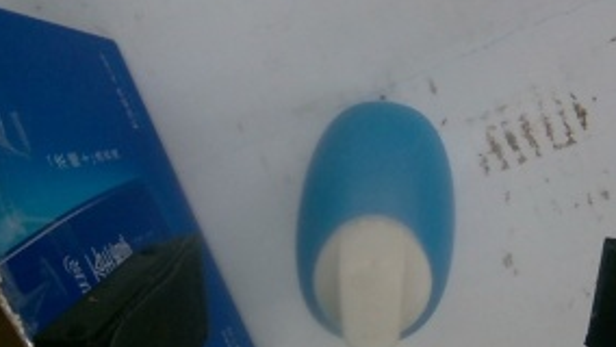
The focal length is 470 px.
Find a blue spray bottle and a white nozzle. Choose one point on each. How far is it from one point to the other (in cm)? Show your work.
Blue spray bottle: at (376, 226), depth ~ 13.0 cm
White nozzle: at (371, 291), depth ~ 12.0 cm
Difference in the image plane ~ 1.7 cm
Depth difference = 13.0 - 12.0 = 1.0 cm
Straight-line distance = sqrt(difference in the image plane**2 + depth difference**2) = sqrt(1.7**2 + 1.0**2) = 2.0 cm
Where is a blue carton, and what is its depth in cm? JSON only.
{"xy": [74, 183], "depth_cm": 21.4}
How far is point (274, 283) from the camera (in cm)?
33.2
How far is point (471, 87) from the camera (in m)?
0.295
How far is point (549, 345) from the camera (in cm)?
33.2
